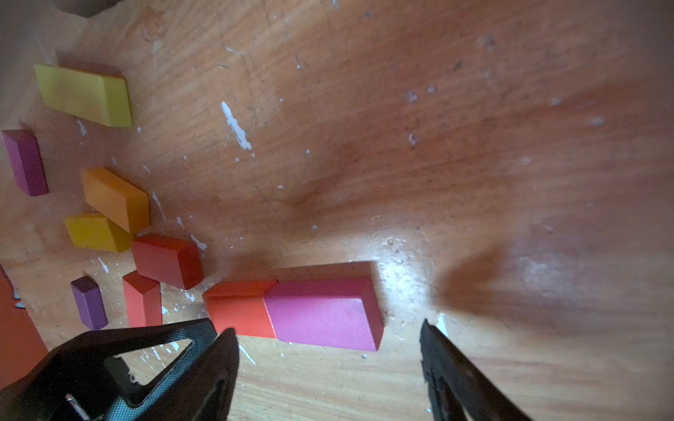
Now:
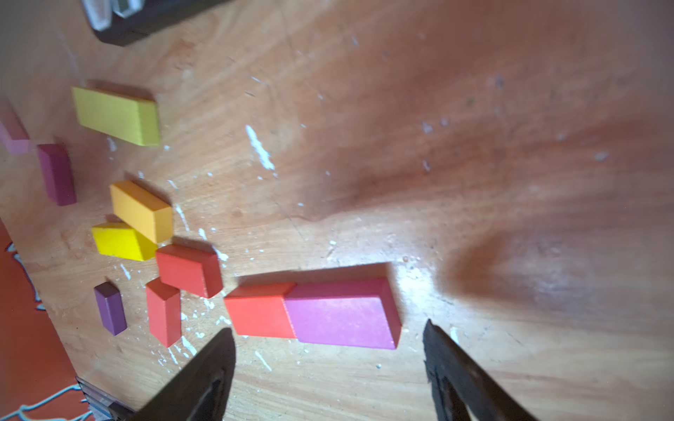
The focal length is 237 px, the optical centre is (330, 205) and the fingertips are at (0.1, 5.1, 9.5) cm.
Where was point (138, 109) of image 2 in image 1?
[104, 85]
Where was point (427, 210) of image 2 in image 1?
[413, 188]
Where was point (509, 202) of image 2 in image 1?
[499, 176]
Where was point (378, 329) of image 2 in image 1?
[359, 331]
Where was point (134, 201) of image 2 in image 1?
[105, 187]
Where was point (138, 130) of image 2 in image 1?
[105, 109]
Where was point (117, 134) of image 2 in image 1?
[84, 114]
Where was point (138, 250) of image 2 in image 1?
[112, 240]
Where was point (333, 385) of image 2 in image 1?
[318, 377]
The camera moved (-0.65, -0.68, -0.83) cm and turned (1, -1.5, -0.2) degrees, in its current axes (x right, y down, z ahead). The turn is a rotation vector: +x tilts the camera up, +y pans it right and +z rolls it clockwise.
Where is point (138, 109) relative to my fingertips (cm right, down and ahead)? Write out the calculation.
Same point in image 1: (104, 85)
Lens distortion: small
Without the rotation = (104, 85) rotated by (-1, 1.5, 0.2) degrees = (118, 92)
Disparity in x = 118 − 138 = -20 px
Pixels from centre = 118 − 330 = -212 px
Depth = (focal length × move right − pixels from centre × move ahead) ÷ disparity = (237 × (-0.65) − (-212) × (-0.83)) ÷ (-20) = (-154.05 − 175.96) ÷ (-20) = -330.01 ÷ (-20) = 16.5 cm
Right of the camera ≈ -13.4 cm
Down from the camera ≈ -6.3 cm
Offset = (right, down, depth) − fingertips = (-13.4, -6.3, 16.5) − (0.1, 5.1, 9.5) = (-13.5, -11.4, 7.0) cm
Between the fingers? no
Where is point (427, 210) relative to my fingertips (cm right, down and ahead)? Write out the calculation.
Same point in image 1: (413, 188)
Lens distortion: small, but non-square pixels can throw off triangulation
Estimated depth ≈ 10.6 cm
Right of the camera = (x − centre x) × depth ÷ focal length = (427 − 330) × 10.6 ÷ 237 = 4.3 cm
Down from the camera = (y − centre y) × depth ÷ focal length = (210 − 205) × 10.6 ÷ 237 = 0.2 cm
Offset = (right, down, depth) − fingertips = (4.3, 0.2, 10.6) − (0.1, 5.1, 9.5) = (4.2, -4.9, 1.1) cm
Between the fingers? no
